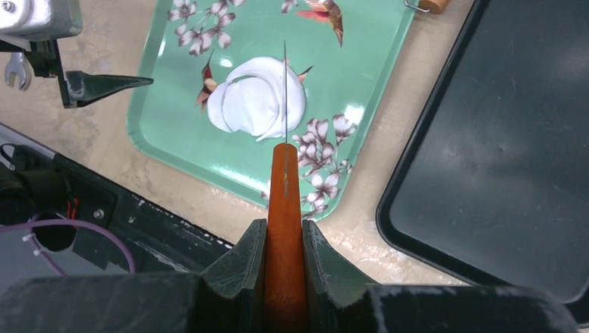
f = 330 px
the surface at (234,146) range from camera (mm) ... 420
the surface at (546,199) depth from viewpoint (mm) ... 340
camera-nearest of the surface at (69,117) and the surface at (395,83) ... surface at (395,83)
sensor-to-surface at (407,278) distance (mm) ... 382
depth at the surface at (423,21) (mm) ... 360
distance between the surface at (395,83) and the surface at (234,146) (mm) ... 207
